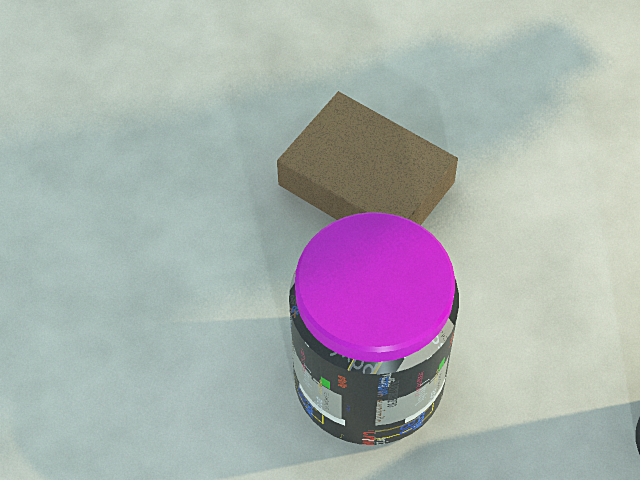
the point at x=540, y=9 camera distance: 35.1 inches
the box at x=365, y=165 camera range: 31.0 inches
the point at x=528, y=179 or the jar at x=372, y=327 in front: the jar at x=372, y=327
